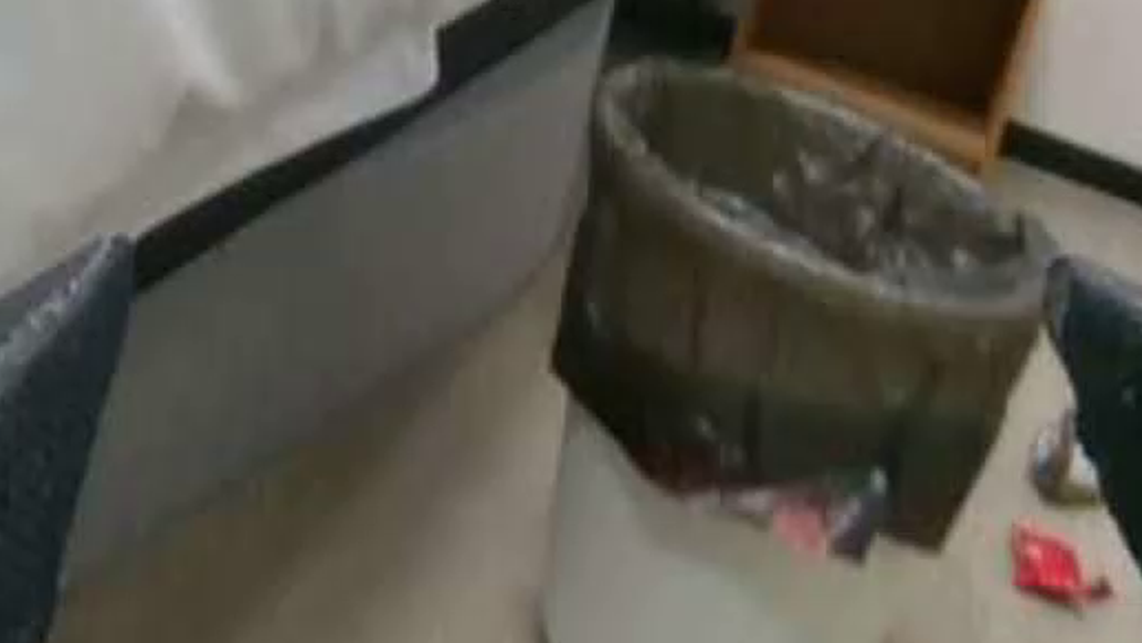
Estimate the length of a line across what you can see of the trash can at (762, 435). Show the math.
Real size ≈ 20.6 cm
Edge pixels: (570, 403), (977, 472)
Size in the image = √((977 − 570)² + (472 − 403)²) = 413 px
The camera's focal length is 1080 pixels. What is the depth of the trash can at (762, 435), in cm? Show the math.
Depth = focal length × real size ÷ size in the image = 1080 × 20.6 ÷ 413 = 53.9 cm
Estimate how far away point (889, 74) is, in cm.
170.8
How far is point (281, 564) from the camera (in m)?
0.664
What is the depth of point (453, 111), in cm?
82.7
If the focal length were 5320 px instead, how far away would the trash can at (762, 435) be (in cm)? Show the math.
Depth = focal length × real size ÷ size in the image = 5320 × 20.6 ÷ 413 = 265.4 cm
